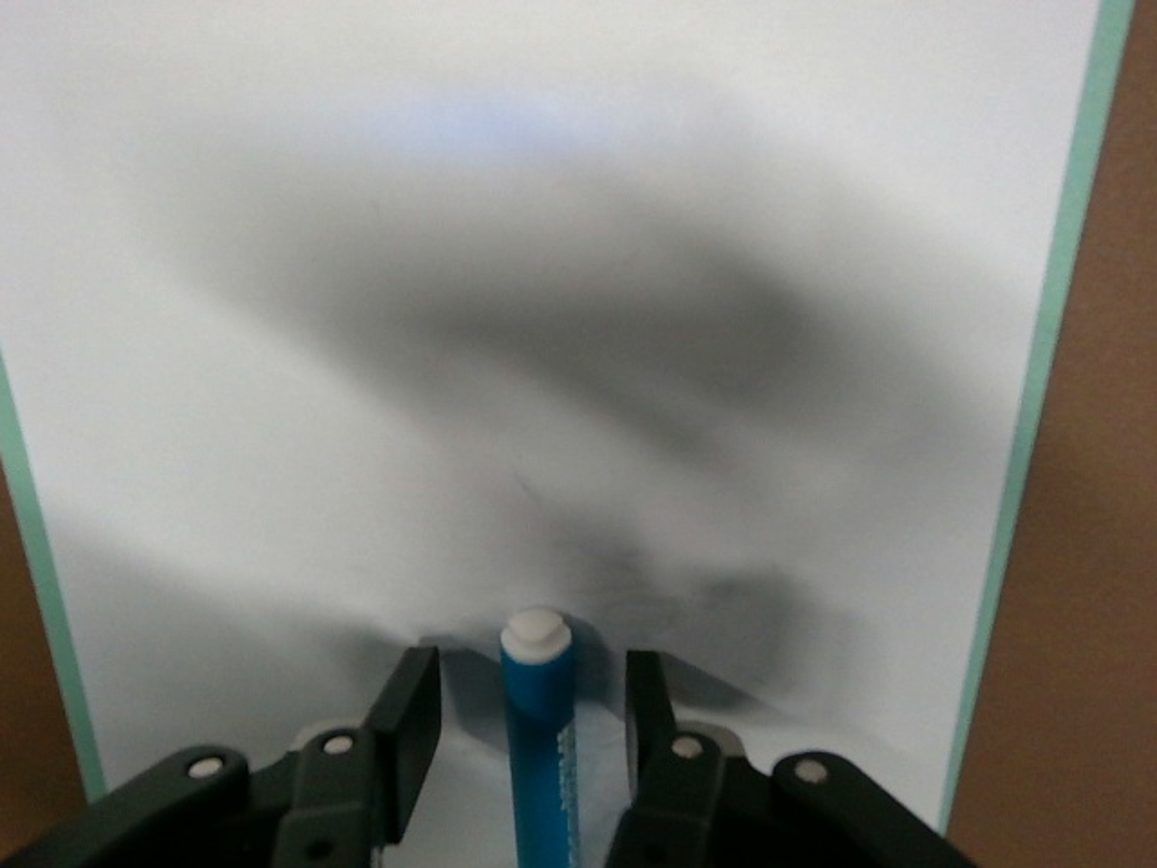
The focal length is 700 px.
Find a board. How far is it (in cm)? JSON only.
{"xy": [545, 272], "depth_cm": 13.5}
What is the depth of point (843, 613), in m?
0.150
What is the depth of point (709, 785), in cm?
10.6
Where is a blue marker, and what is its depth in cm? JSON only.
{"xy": [539, 762], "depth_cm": 14.9}
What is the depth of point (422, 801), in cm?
17.7
